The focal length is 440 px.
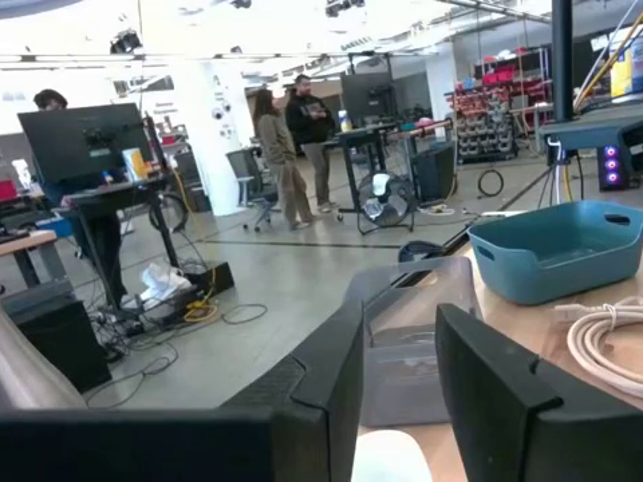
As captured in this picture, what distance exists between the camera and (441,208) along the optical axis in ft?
11.38

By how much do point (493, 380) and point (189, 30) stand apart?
5.19 meters

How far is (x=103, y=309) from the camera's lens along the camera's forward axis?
2865 mm

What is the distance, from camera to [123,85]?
451.7 cm

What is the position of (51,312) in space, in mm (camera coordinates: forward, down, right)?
(2316, 365, -1364)

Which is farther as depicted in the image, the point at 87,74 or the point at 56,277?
the point at 87,74

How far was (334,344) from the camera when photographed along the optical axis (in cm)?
8.0

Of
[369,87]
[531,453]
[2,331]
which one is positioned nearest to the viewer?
[531,453]

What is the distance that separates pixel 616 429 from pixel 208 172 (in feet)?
16.75

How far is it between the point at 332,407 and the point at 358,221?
3723mm

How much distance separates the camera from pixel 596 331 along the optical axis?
0.35 m

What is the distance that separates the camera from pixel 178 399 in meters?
2.11

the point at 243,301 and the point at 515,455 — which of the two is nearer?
the point at 515,455

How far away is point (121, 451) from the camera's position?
0.04 meters

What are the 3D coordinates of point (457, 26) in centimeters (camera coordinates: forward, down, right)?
(430.3, -218.8, 138.7)

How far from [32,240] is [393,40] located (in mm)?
3822

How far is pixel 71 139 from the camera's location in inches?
102.70
